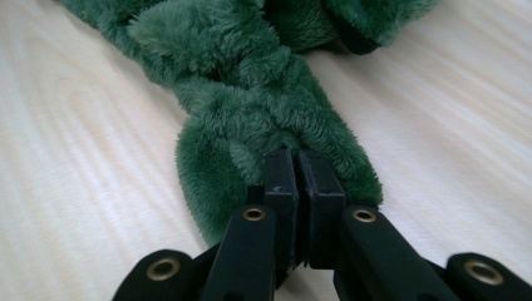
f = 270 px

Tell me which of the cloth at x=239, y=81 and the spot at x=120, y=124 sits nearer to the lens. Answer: The cloth at x=239, y=81.
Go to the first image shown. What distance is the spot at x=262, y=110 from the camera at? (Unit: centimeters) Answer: Approximately 9.8 cm.
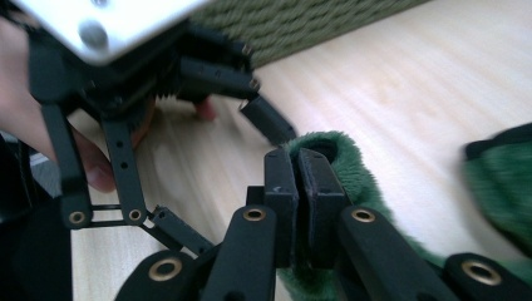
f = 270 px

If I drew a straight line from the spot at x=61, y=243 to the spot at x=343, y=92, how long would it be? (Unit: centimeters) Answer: Approximately 27.9 cm.
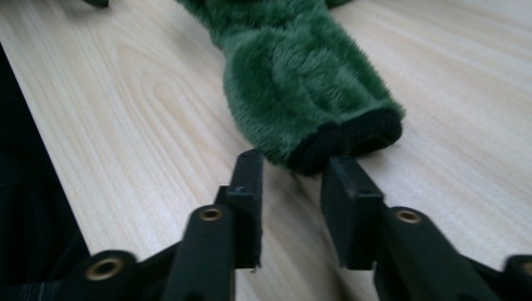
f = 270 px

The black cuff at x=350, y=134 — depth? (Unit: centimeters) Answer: Approximately 8.8 cm.
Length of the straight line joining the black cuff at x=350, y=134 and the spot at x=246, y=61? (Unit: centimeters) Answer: Approximately 5.7 cm.
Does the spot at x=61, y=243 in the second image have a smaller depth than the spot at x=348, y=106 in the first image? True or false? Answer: False.
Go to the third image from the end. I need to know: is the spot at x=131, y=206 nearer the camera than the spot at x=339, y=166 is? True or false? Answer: False.
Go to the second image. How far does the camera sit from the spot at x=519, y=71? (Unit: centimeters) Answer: Approximately 21.3 cm.
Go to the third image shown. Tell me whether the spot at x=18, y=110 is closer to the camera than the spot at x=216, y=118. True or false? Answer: False.
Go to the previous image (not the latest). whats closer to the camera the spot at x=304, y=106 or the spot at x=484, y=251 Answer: The spot at x=484, y=251.
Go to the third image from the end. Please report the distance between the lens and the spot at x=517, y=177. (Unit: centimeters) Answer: Approximately 11.2 cm.
